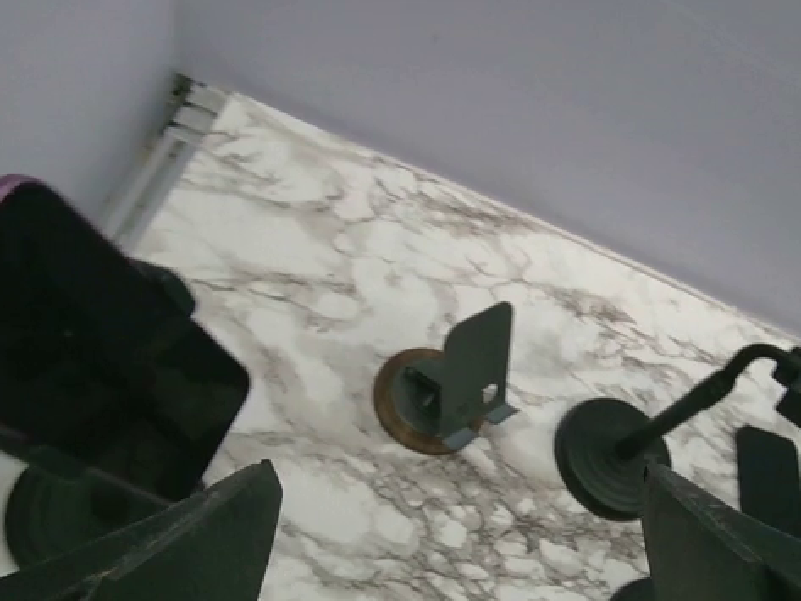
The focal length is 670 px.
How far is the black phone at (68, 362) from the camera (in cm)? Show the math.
Physical size ≈ 7.0 cm
Edges: (27, 438), (128, 257)
Size in the image = √((128 − 27)² + (438 − 257)²) = 207 px
Depth = focal length × physical size / size in the image = 670 × 7.0 / 207 = 22.7 cm
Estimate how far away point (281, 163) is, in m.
0.593
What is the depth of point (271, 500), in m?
0.151
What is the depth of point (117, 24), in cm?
47.1
